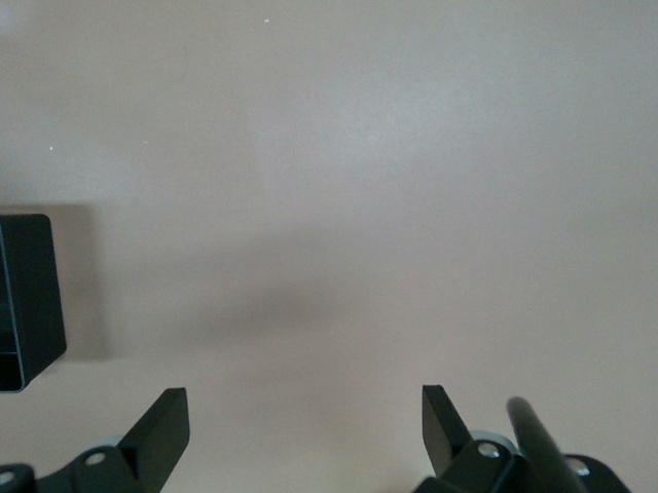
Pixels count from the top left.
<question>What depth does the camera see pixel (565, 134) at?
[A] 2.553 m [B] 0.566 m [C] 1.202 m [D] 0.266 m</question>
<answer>[B] 0.566 m</answer>
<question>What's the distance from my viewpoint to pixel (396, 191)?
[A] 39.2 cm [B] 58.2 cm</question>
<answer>[B] 58.2 cm</answer>
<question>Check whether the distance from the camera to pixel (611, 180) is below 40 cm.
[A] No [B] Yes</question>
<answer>[A] No</answer>
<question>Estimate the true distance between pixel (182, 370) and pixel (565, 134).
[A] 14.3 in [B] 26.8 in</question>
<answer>[B] 26.8 in</answer>
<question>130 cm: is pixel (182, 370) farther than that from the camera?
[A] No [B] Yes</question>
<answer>[A] No</answer>
